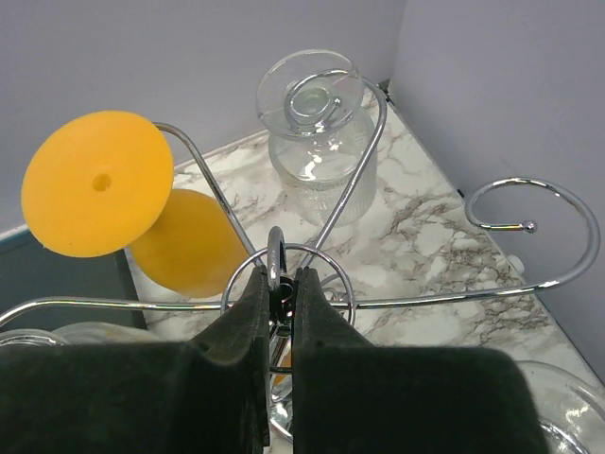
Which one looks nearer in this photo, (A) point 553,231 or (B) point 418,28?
(A) point 553,231

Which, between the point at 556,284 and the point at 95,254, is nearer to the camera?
the point at 95,254

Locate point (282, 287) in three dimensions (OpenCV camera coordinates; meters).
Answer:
(-0.008, 0.020, 0.128)

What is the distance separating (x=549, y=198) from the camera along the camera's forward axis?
43.2 cm

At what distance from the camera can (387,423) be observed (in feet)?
0.098

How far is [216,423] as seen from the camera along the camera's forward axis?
53 millimetres

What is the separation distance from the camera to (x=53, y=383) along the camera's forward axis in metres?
0.032

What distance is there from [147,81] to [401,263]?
396 millimetres

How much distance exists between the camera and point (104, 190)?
172 millimetres

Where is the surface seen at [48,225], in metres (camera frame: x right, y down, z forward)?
(-0.115, -0.002, 0.164)

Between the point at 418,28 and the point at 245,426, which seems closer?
the point at 245,426

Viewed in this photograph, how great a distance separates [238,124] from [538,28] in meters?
0.396

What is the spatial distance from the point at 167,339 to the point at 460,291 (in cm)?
38.1

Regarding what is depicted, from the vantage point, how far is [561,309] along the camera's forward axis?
0.473 m

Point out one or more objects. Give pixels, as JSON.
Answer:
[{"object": "orange glass", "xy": [95, 184]}, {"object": "ribbed glass", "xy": [317, 124]}, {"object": "rack", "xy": [275, 241]}]

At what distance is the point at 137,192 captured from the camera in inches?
6.61

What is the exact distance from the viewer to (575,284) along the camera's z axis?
1.463ft

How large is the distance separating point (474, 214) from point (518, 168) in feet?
0.301
